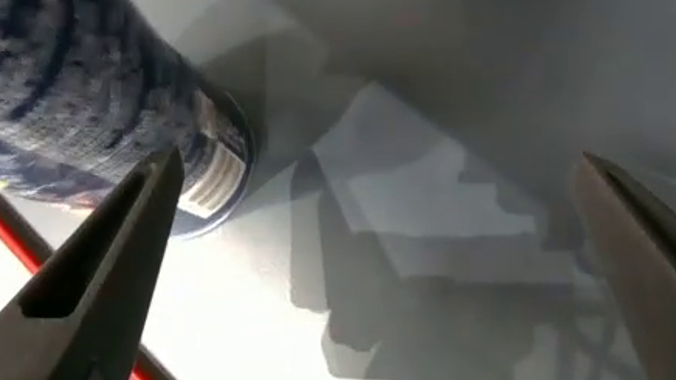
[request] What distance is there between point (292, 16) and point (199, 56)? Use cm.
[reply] 4.7cm
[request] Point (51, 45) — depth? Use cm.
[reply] 9.8cm
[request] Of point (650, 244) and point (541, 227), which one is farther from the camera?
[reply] Point (541, 227)
